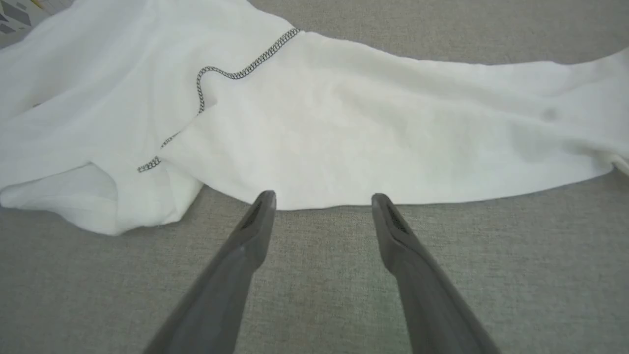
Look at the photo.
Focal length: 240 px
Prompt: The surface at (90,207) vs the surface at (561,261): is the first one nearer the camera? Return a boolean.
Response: false

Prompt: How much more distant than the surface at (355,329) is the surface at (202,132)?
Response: 3.1cm

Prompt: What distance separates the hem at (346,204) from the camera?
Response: 14.4cm

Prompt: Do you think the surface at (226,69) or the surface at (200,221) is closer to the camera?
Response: the surface at (200,221)

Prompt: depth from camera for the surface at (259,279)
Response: 13.6cm

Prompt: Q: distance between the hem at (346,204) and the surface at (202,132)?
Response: 10.0cm

